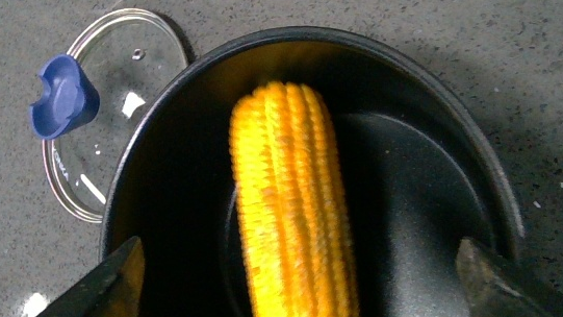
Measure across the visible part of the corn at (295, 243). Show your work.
Actual span ≈ 4.8 cm
Edge pixels: (242, 251), (349, 235)
Span in pixels = √((349 − 242)² + (251 − 235)²) = 108 px
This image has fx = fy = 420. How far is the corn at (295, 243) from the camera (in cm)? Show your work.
Distance = focal length × actual span / span in pixels = 420 × 4.8 / 108 = 18.7 cm
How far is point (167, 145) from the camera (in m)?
0.20
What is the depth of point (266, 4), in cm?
26.9
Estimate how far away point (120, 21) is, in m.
0.35
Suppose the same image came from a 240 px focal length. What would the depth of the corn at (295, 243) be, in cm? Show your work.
Distance = focal length × actual span / span in pixels = 240 × 4.8 / 108 = 10.7 cm
